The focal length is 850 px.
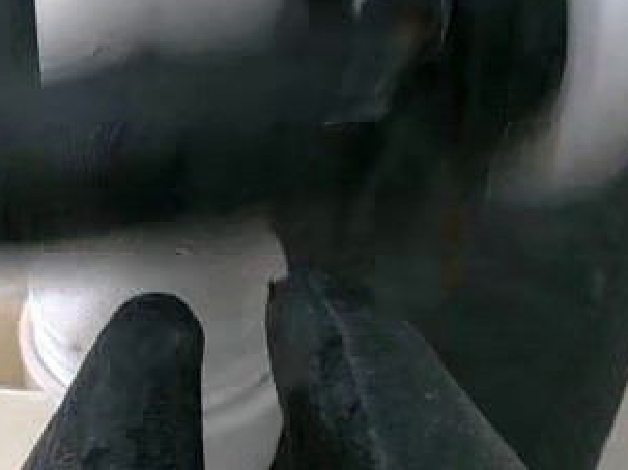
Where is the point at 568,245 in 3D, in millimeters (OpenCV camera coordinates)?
(85, 3, 301)

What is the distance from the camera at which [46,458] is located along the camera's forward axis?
2.69 inches

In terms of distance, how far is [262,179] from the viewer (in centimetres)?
10.8

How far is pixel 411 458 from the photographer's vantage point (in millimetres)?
65

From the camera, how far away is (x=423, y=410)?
7.0 centimetres

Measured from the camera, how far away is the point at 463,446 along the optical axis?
67 mm

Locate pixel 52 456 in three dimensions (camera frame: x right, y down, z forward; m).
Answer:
(-0.022, 0.018, 0.068)

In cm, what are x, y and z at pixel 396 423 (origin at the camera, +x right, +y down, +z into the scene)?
(0.6, 1.5, 6.9)

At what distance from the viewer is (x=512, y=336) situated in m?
0.27

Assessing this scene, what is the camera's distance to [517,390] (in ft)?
0.82

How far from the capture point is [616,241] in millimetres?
308

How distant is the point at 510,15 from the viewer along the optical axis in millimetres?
115
